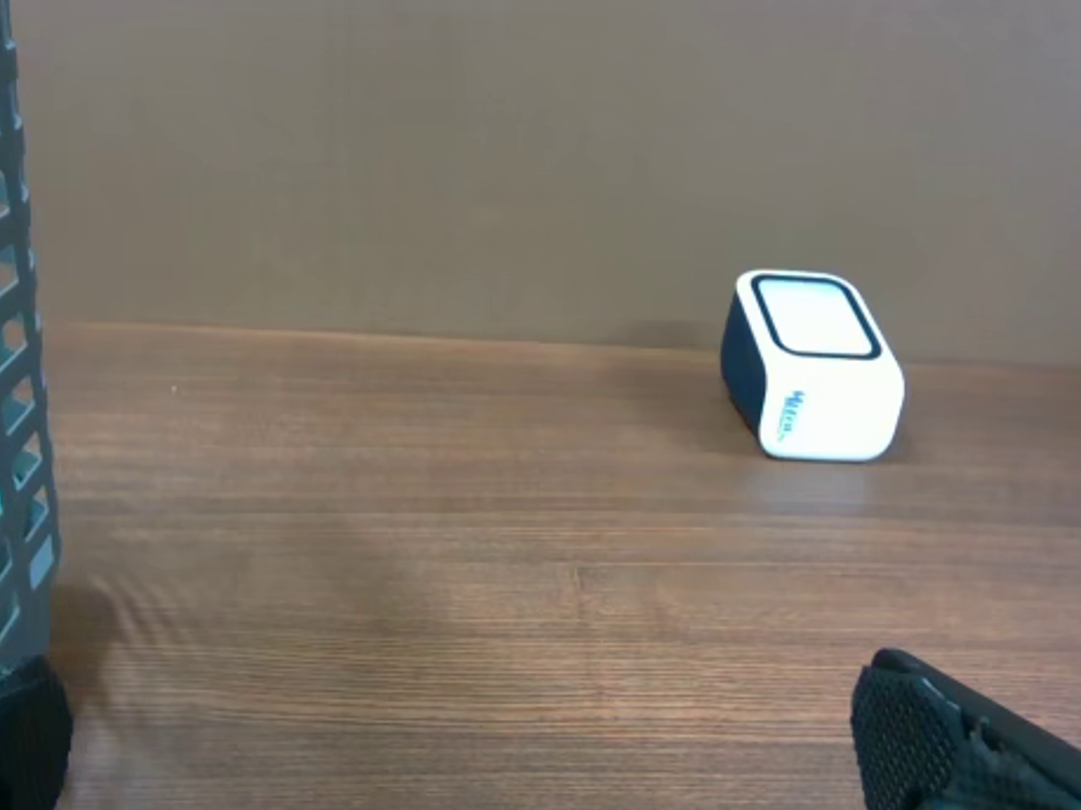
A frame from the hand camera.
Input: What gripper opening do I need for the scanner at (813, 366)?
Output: Close to 11.1cm.
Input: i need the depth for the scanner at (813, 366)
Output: The scanner at (813, 366) sits about 47.1cm away.
